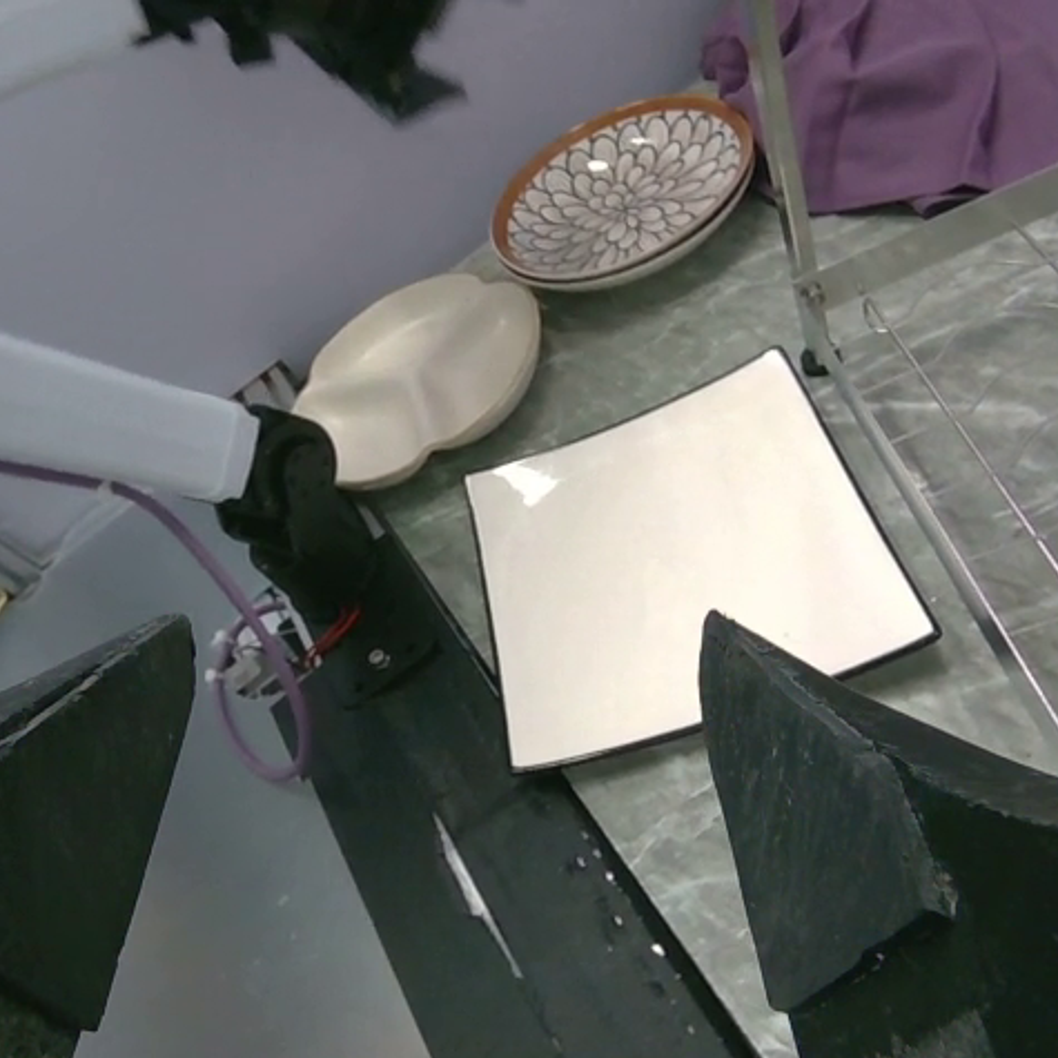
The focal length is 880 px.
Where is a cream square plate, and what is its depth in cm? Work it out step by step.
Pixel: (718, 500)
Endpoints: (496, 633), (857, 493)
Size in pixels = √((857 - 496)² + (633 - 493)²) = 387 px
Real size ≈ 20.8 cm
Depth = focal length × real size / size in pixels = 880 × 20.8 / 387 = 47.3 cm
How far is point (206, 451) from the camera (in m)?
0.47
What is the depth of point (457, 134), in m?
0.77
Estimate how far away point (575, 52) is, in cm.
76.9
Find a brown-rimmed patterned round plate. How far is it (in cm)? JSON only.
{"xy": [635, 179], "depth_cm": 69.6}
